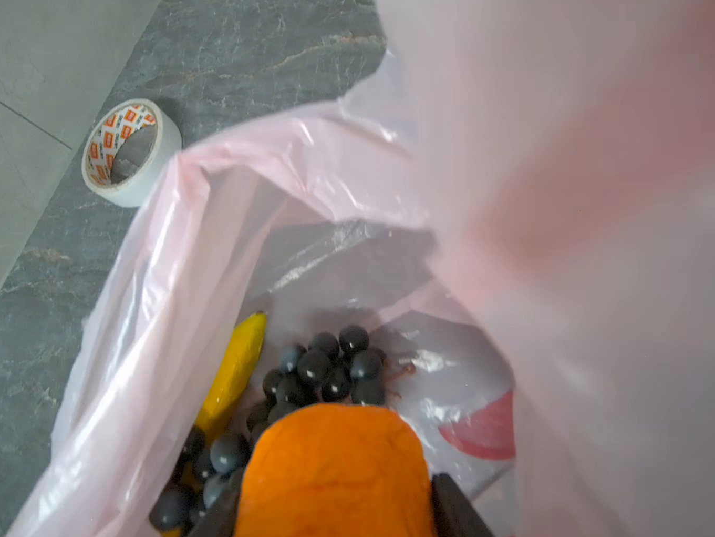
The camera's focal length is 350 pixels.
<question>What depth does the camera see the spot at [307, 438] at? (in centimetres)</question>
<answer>That's 7.6 centimetres.</answer>
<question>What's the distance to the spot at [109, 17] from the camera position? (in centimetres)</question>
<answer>43.9 centimetres.</answer>
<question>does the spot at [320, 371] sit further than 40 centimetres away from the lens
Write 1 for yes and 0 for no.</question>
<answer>0</answer>
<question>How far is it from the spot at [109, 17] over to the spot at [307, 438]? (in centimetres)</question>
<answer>About 57.0 centimetres.</answer>
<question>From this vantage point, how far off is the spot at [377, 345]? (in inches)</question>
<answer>That's 8.9 inches.</answer>
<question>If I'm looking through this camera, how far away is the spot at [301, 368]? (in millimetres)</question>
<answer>It's 187 millimetres away.</answer>
